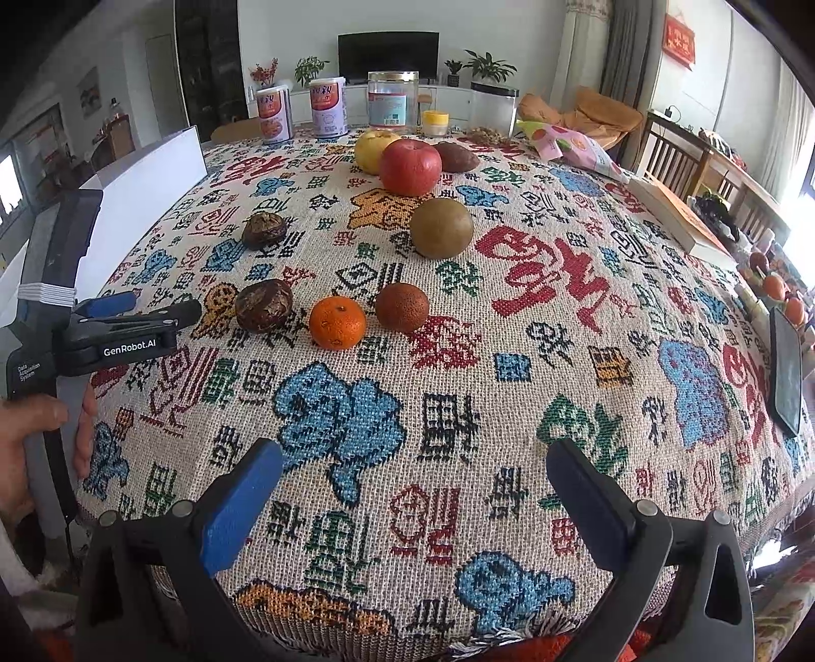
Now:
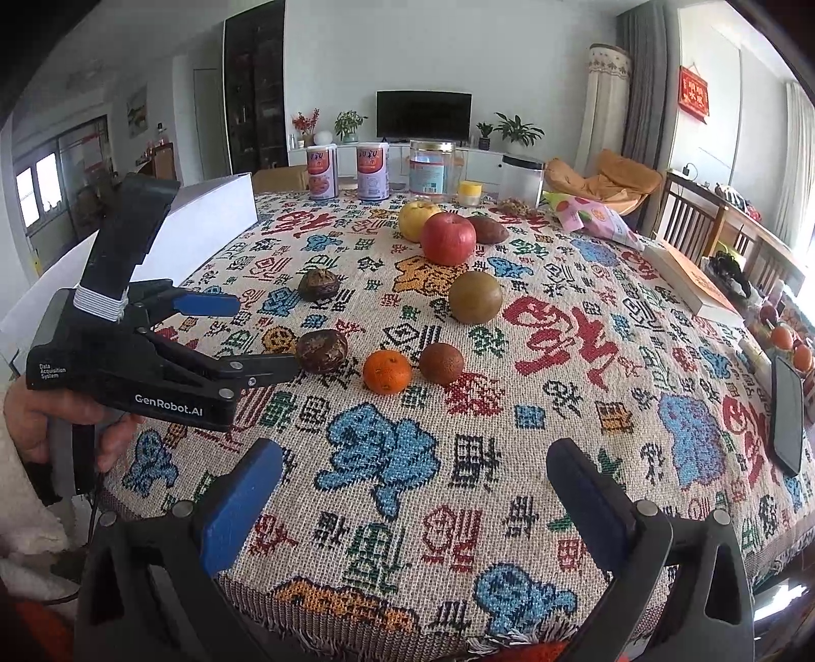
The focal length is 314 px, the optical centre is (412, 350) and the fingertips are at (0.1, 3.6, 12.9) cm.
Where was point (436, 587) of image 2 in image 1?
[411, 584]
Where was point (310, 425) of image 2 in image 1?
[255, 396]
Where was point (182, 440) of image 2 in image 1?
[129, 430]
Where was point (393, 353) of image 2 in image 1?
[343, 299]
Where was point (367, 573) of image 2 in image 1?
[331, 571]
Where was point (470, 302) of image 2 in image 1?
[435, 234]
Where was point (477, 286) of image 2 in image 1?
[442, 215]
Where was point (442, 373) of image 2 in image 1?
[404, 319]
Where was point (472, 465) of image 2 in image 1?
[445, 431]
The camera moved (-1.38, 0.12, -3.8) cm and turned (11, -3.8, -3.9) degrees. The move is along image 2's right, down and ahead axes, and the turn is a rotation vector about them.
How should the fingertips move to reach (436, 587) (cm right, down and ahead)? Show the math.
Match in image 1: (411, 584)
Lens distortion: noticeable, but triangulation still works here
Corrected for the turn = (411, 584) rotated by (-11, 3.8, 3.9) degrees = (412, 695)
Shift in y = 695 - 587 = 108 px
Pixels from centre = 695 - 350 = 345 px
Depth = (focal length * move down - pixels from centre * move ahead) / shift = (314 * 0.12 - 345 * (-3.8)) / 108 = (37.68 - (-1311)) / 108 = 1348.68 / 108 = 12.5 cm
Right of the camera: about 1.2 cm
Down from the camera: about 11.9 cm
From the fingertips = (right, down, depth) - fingertips = (1.2, 11.9, 12.5) - (0.1, 3.6, 12.9) = (1.1, 8.3, -0.4) cm
Would closing now pinch that exact spot? no
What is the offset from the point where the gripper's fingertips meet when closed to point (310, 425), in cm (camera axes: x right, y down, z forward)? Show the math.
Match in image 1: (255, 396)
Lens distortion: too large to triangulate
Estimated depth: about 19.9 cm
Right of the camera: about -6.8 cm
Down from the camera: about 5.0 cm
From the fingertips = (right, down, depth) - fingertips = (-6.8, 5.0, 19.9) - (0.1, 3.6, 12.9) = (-6.9, 1.4, 7.0) cm
Would closing now pinch that exact spot? no
